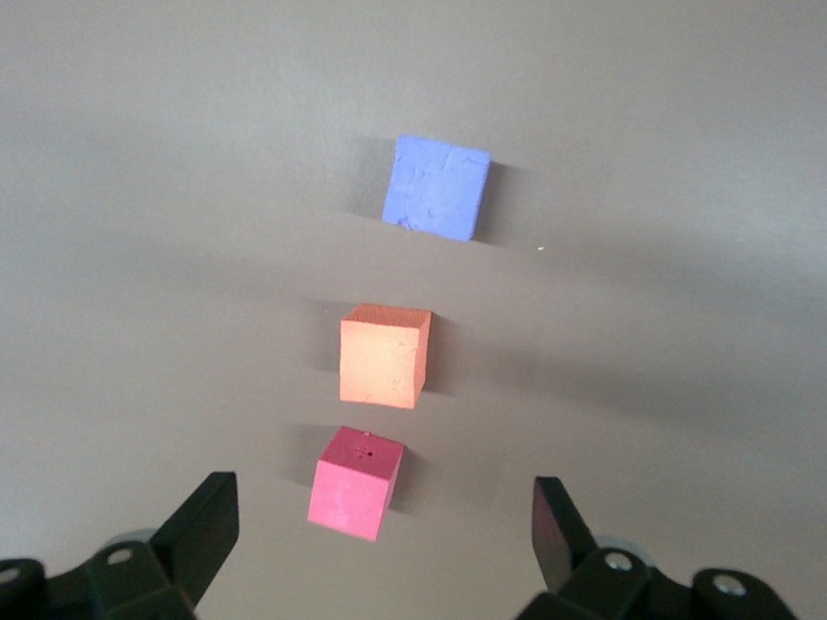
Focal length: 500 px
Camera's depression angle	74°
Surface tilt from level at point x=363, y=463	88°
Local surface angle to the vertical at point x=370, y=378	87°
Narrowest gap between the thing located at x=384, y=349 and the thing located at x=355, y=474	53 millimetres
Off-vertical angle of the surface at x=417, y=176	89°
